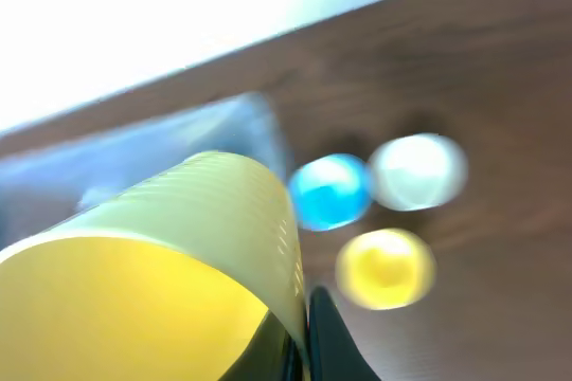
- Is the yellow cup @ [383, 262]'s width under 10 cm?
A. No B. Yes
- B
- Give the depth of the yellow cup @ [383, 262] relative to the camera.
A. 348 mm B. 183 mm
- A
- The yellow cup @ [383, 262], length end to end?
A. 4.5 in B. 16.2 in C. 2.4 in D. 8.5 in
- A
